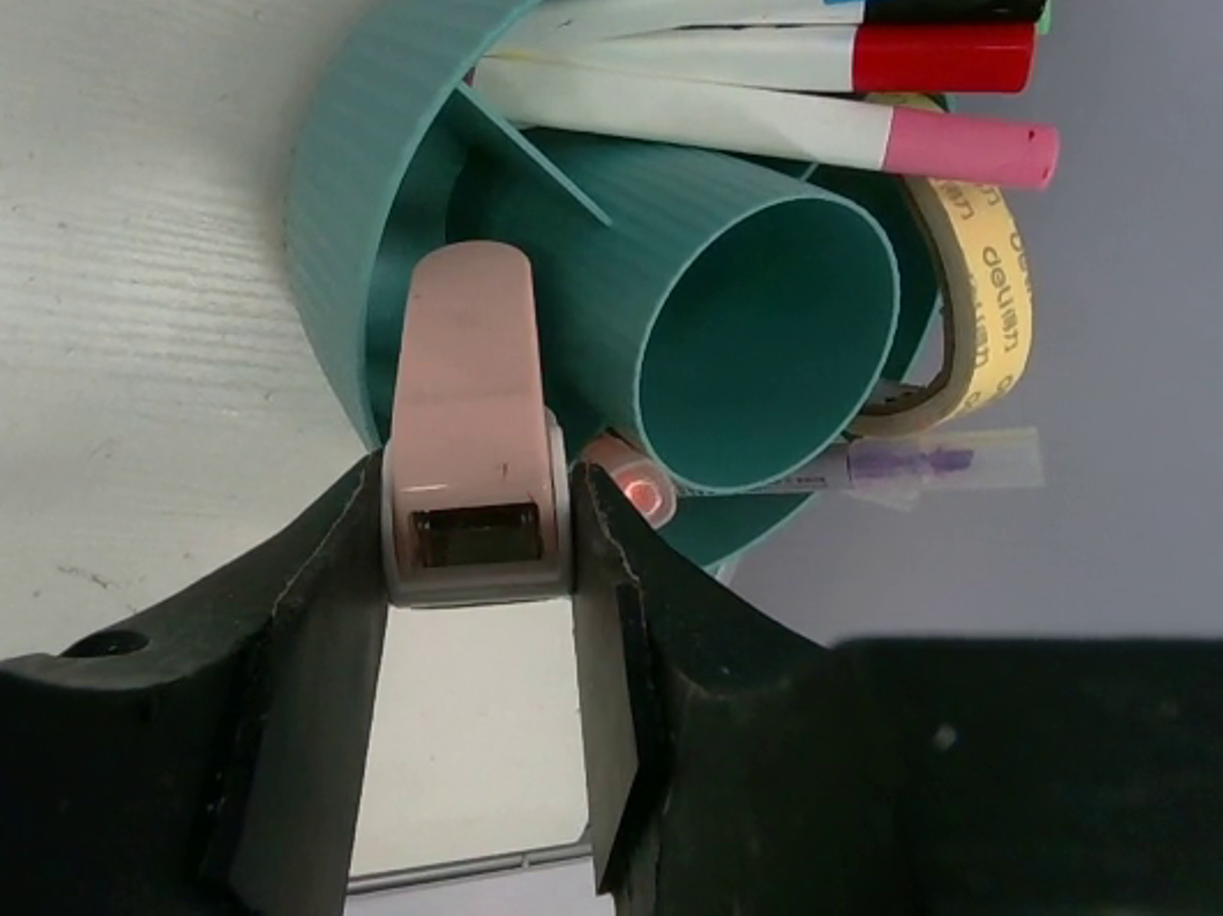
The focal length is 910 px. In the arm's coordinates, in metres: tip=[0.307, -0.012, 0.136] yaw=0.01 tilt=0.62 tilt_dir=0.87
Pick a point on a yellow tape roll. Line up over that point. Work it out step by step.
Yellow tape roll: at (965, 218)
Going straight down, the gripper lands at: (484, 476)
Gap right in the image ≈ 0.105 m
Gap up in the image ≈ 0.032 m
Image right, in the arm's axes = (cos(yaw), sin(yaw)) = (cos(0.01), sin(0.01)) = (1.000, 0.010)
Image up, in the arm's axes = (-sin(yaw), cos(yaw)) = (-0.010, 1.000)
Move = gap right · image right + gap up · image up = 0.105 · (1.000, 0.010) + 0.032 · (-0.010, 1.000) = (0.105, 0.033) m
Goal = tip + move = (0.307, -0.012) + (0.105, 0.033) = (0.412, 0.021) m
Length of the move = √(0.105² + 0.033²) = 0.110 m
Lined up before the move (within 0.02 m)? 0.110 ≥ 0.02, so no
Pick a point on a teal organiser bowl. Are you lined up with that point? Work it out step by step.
Teal organiser bowl: at (400, 137)
Going straight down, the gripper lands at: (484, 476)
Gap right in the image ≈ -0.002 m
Gap up in the image ≈ 0.051 m
Image right, in the arm's axes = (cos(yaw), sin(yaw)) = (cos(0.01), sin(0.01)) = (1.000, 0.010)
Image up, in the arm's axes = (-sin(yaw), cos(yaw)) = (-0.010, 1.000)
Move = gap right · image right + gap up · image up = -0.002 · (1.000, 0.010) + 0.051 · (-0.010, 1.000) = (-0.003, 0.051) m
Goal = tip + move = (0.307, -0.012) + (-0.003, 0.051) = (0.304, 0.039) m
Length of the move = √((-0.003)² + 0.051²) = 0.051 m
Lined up (within 0.02 m)? 0.051 ≥ 0.02, so no
